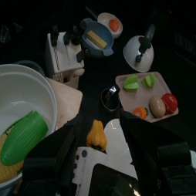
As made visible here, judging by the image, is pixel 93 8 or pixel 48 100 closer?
pixel 48 100

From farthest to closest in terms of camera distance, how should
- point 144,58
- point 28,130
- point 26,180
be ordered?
point 144,58 > point 28,130 > point 26,180

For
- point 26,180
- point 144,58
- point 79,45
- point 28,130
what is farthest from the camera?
point 144,58

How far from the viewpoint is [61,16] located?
0.536 meters

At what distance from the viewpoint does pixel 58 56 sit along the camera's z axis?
11.59 inches

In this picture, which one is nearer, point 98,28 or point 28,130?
point 28,130

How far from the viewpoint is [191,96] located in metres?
0.533

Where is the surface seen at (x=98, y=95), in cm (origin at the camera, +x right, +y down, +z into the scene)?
(0.1, -0.7, 41.6)

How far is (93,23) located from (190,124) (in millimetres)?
493

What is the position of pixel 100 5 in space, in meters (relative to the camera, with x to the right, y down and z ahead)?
(0.015, -0.380, 0.662)

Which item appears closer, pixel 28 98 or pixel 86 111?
pixel 28 98

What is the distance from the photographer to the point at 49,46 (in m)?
0.295

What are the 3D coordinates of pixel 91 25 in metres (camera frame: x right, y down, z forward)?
(-0.028, -0.232, 0.512)

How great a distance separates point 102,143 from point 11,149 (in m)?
0.187

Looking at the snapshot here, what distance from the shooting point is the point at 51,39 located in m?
0.285

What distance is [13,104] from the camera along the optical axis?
0.230 meters

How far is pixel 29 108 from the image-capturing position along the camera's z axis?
230 mm

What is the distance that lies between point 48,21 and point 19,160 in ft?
1.538

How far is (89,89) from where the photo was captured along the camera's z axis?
1.372 feet

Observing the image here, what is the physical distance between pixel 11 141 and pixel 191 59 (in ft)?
2.708

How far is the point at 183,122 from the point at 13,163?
53.2 cm

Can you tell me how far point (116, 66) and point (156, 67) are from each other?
0.209 metres

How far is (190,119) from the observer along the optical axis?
0.474 meters
